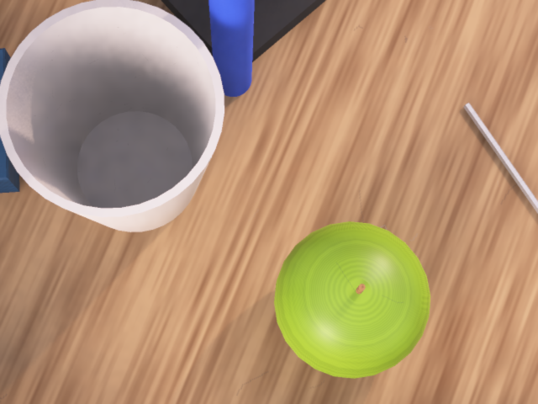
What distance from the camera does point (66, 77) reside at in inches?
17.26

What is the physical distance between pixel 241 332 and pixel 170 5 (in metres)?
0.144

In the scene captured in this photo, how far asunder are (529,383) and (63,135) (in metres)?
0.216

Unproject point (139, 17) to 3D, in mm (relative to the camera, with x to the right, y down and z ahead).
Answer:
(-46, -66, 409)

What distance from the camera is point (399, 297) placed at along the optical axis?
42.8 centimetres

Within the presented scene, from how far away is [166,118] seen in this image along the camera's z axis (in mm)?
488

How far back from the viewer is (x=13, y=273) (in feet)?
1.574

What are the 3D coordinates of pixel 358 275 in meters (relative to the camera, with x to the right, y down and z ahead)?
(0.033, 0.027, 0.427)

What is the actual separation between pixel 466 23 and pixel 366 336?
0.525 ft

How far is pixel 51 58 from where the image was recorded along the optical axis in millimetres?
419

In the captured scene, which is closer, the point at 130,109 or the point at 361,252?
the point at 361,252

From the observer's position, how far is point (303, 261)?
0.436 meters

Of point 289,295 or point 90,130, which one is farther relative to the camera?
point 90,130

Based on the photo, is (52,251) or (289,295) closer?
(289,295)

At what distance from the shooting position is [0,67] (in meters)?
0.471

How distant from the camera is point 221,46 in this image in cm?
43.6

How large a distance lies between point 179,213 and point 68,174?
4.9 centimetres

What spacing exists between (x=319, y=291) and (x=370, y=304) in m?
0.019

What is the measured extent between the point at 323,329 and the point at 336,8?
0.155 m

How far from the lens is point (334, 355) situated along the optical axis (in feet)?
1.413

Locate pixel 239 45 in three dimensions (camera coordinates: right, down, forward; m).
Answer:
(-0.011, -0.059, 0.434)
